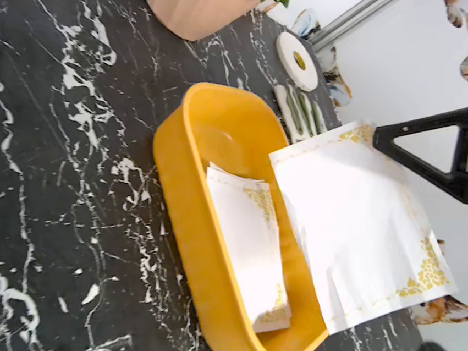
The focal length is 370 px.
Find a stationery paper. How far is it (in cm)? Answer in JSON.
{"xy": [365, 236], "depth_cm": 28.7}
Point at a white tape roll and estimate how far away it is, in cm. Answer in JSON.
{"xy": [295, 57], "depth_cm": 73.2}
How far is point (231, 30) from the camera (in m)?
0.569
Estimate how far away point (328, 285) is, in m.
0.282
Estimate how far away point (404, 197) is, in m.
0.288
